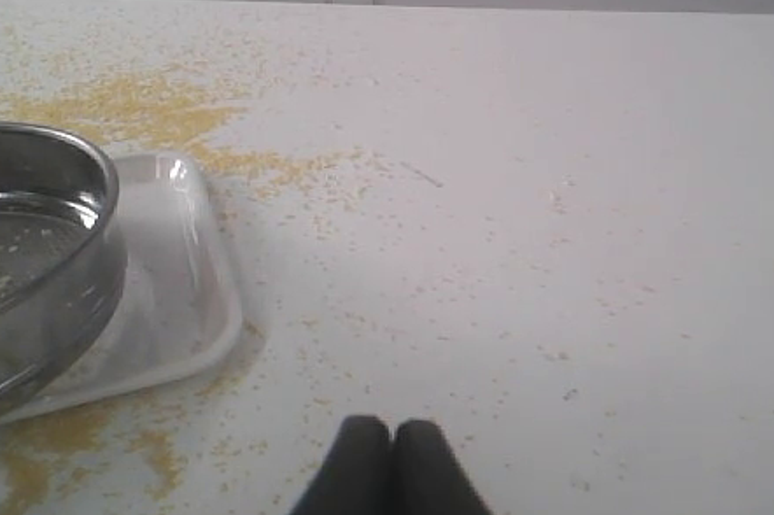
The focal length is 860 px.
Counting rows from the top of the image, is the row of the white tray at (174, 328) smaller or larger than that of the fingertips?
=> The row number is smaller for the white tray at (174, 328).
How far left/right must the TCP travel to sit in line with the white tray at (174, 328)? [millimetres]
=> It comes to 95 mm to the left.
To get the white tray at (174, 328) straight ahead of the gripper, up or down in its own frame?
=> Move down.
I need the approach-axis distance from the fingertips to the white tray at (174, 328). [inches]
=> That'd be 10.0 in.
